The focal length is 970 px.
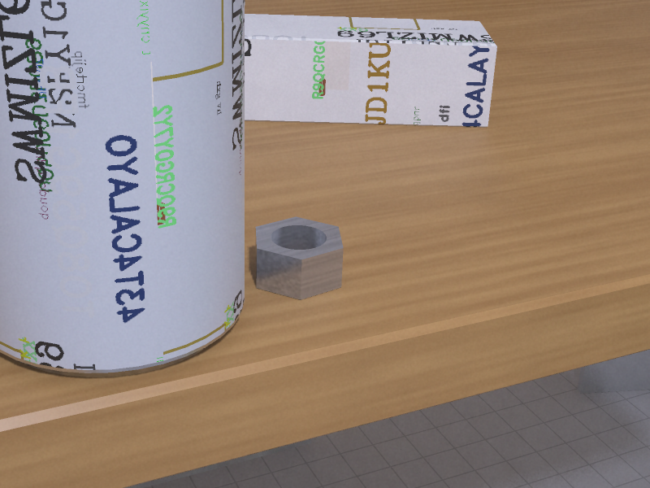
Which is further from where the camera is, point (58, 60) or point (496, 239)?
point (496, 239)

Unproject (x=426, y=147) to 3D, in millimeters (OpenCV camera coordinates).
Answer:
(42, -40, 406)

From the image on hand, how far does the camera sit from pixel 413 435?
1568mm

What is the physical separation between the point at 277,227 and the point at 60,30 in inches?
4.38

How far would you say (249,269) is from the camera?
0.304 meters

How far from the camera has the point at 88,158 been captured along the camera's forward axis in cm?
21.8

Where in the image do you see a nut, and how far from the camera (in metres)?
[298,265], 0.282 metres

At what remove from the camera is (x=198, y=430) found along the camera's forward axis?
0.256 metres

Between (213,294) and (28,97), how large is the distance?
70 millimetres

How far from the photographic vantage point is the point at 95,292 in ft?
0.763

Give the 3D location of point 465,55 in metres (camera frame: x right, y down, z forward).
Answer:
(0.060, -0.080, 0.416)

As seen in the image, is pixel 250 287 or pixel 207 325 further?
pixel 250 287

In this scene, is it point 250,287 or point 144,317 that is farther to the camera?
point 250,287

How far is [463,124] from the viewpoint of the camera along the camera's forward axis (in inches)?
16.93

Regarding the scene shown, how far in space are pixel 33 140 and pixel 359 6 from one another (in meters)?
0.452

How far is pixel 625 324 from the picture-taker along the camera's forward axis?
1.027ft

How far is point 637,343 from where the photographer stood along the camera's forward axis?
1.048 ft

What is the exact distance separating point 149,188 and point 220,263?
0.033 m
